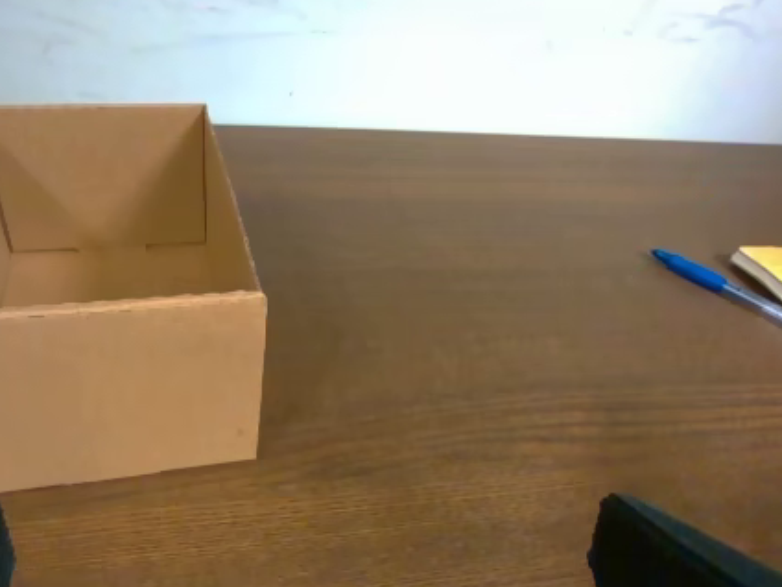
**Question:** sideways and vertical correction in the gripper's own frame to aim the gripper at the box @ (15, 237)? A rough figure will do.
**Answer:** left: 19 cm, down: 5 cm

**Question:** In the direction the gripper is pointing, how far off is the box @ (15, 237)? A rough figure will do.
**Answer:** 30 cm

